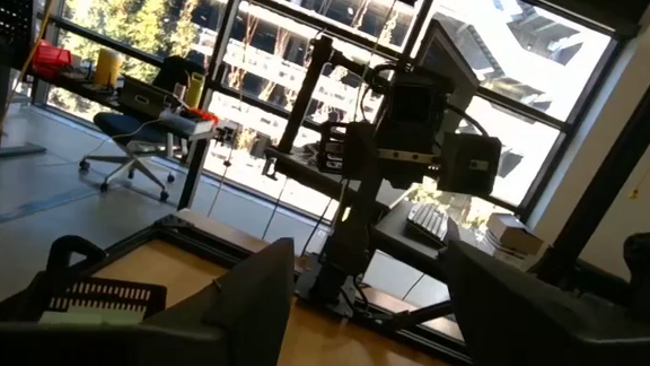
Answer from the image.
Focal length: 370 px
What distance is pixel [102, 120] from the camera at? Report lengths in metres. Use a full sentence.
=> Pixel [102, 120] sits 2.79 m from the camera.
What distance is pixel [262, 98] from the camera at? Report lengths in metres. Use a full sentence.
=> Pixel [262, 98] sits 3.46 m from the camera.
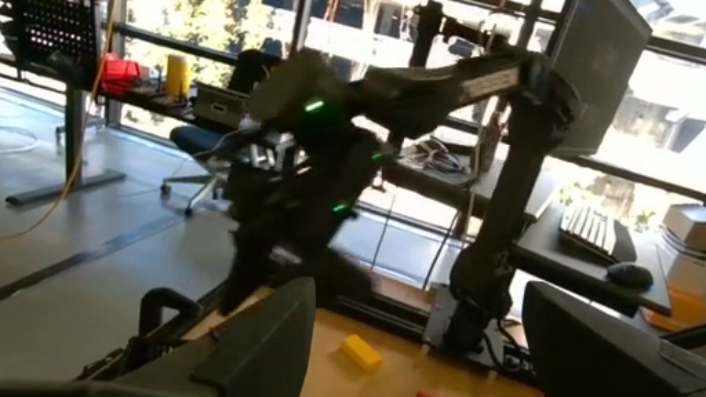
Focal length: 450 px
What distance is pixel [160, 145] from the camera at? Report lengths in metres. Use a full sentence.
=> Pixel [160, 145] sits 4.08 m from the camera.
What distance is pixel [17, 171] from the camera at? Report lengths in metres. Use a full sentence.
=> Pixel [17, 171] sits 3.05 m from the camera.
